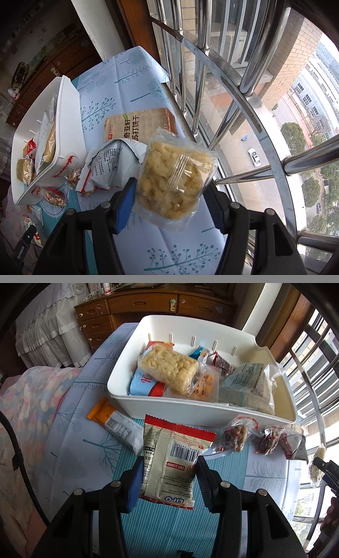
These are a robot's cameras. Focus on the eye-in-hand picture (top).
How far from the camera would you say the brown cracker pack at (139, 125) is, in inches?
It's 8.0 inches away.
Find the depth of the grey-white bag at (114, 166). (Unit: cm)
It's about 15.0 centimetres away.
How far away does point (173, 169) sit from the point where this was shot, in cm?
The depth is 10.1 centimetres.
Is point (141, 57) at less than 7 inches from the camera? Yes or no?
No.
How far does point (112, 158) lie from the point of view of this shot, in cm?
Roughly 15.0 centimetres.
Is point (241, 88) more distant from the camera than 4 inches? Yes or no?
Yes.
